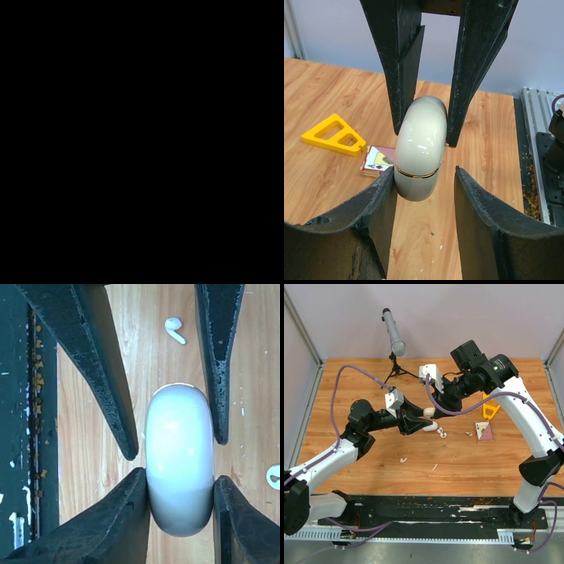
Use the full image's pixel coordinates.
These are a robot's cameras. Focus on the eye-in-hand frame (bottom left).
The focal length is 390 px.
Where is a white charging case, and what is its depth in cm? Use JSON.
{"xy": [179, 455], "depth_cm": 12.2}
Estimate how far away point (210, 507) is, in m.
0.130
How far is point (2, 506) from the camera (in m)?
0.454
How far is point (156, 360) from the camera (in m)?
0.438
